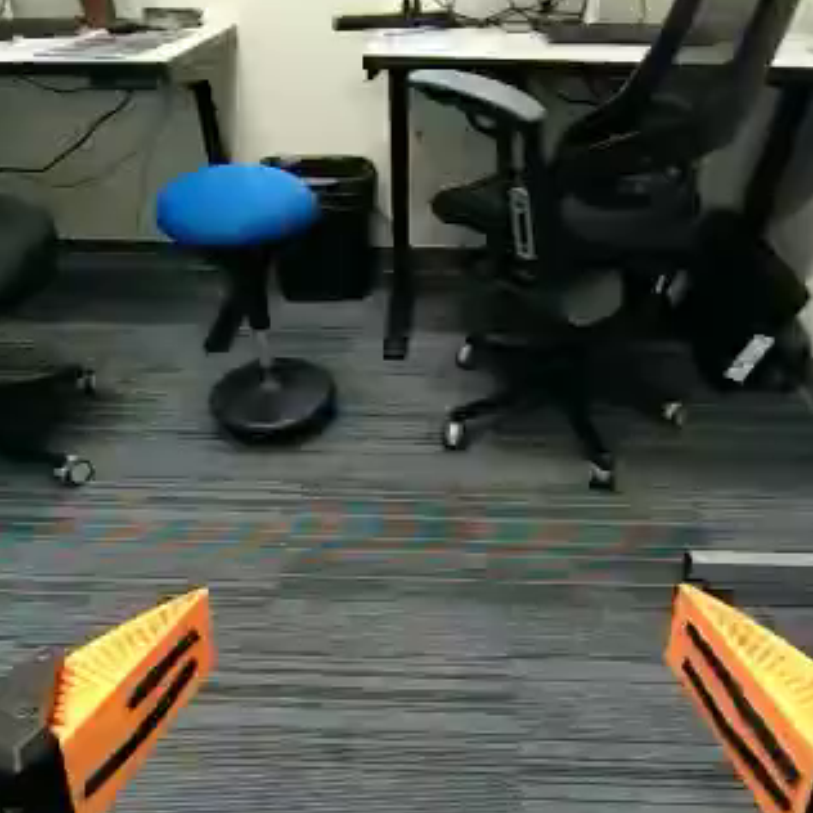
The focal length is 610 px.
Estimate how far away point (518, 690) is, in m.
1.062
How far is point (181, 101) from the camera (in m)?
1.918
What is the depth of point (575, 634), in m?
1.148
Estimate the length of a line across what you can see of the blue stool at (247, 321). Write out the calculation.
Physical size ~ 59.7 cm
Edges: (233, 166), (259, 441)
Apparent size = sqrt((259 - 233)**2 + (441 - 166)**2) = 276 px
